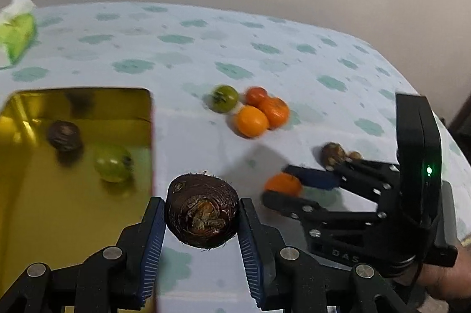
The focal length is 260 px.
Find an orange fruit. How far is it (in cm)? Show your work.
Location: (250, 119)
Endpoints: (239, 110), (262, 133)
Apparent size = √((262 − 239)² + (133 − 110)²) = 33 px
True size ≈ 3.8 cm
Depth = focal length × true size ÷ apparent size = 260 × 3.8 ÷ 33 = 29.9 cm
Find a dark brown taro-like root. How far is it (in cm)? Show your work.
Location: (201, 204)
Endpoints: (164, 209), (237, 212)
Apparent size = √((237 − 164)² + (212 − 209)²) = 73 px
True size ≈ 3.2 cm
Depth = focal length × true size ÷ apparent size = 260 × 3.2 ÷ 73 = 11.4 cm
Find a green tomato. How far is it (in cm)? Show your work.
Location: (224, 97)
Endpoints: (211, 99), (238, 99)
Apparent size = 238 − 211 = 27 px
True size ≈ 3.4 cm
Depth = focal length × true size ÷ apparent size = 260 × 3.4 ÷ 27 = 32.7 cm
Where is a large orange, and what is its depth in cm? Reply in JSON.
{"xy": [287, 183], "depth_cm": 22.4}
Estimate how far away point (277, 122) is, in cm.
31.4
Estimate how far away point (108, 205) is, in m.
0.226
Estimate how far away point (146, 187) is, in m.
0.246
